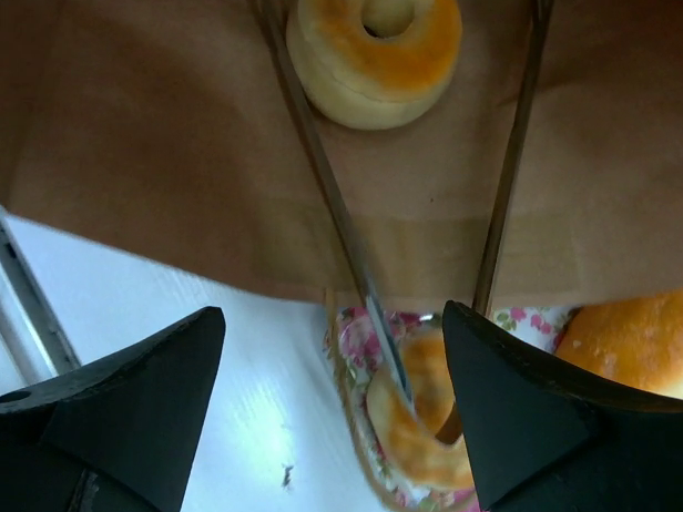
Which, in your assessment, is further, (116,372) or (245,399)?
(245,399)

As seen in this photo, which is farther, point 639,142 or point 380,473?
point 380,473

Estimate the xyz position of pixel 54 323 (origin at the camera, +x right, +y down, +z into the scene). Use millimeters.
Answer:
(-156, 36, 238)

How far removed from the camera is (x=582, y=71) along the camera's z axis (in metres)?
0.20

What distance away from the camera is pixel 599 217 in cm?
18.7

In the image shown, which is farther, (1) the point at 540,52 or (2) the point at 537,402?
(1) the point at 540,52

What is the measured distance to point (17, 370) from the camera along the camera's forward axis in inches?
9.30

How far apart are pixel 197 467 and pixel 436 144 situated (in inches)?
8.42

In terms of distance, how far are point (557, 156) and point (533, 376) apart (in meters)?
0.15

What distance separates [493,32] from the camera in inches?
8.63

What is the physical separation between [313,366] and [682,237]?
7.16 inches

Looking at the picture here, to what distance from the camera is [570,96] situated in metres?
0.20

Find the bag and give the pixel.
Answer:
(159, 154)

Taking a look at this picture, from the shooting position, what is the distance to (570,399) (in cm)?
6.8

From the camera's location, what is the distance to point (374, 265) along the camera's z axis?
8.05 inches

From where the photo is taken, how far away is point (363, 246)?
0.20 m

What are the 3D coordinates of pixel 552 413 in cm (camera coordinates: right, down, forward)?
(3.4, 2.6, 7.0)

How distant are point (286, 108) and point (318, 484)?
202 mm
